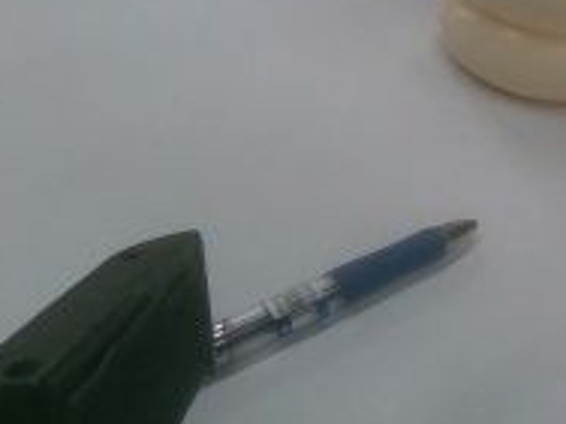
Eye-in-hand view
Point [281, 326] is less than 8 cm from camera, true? no
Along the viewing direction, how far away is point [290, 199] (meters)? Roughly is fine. 0.24
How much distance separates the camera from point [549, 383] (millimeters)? 176
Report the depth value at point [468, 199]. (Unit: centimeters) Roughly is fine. 23
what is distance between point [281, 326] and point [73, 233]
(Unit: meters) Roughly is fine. 0.08
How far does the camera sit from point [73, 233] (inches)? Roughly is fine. 9
